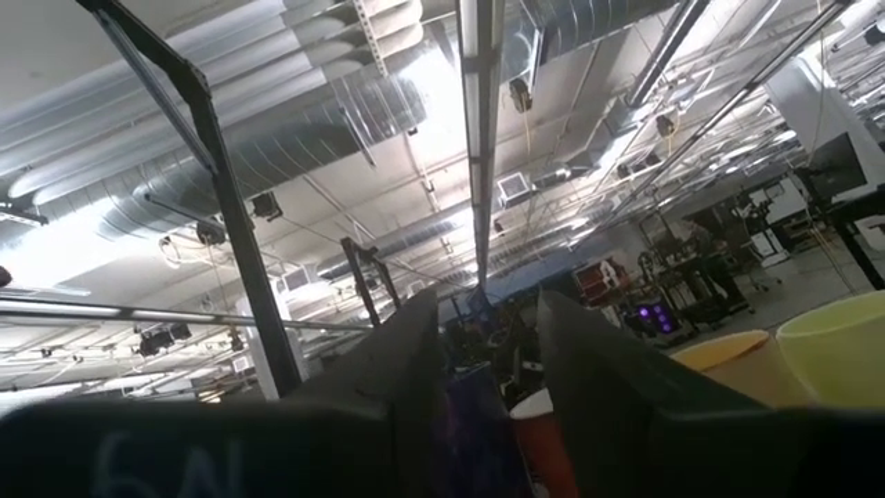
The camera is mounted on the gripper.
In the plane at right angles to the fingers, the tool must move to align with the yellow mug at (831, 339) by 9 in right and 3 in down.
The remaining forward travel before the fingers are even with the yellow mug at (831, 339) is 5 in.
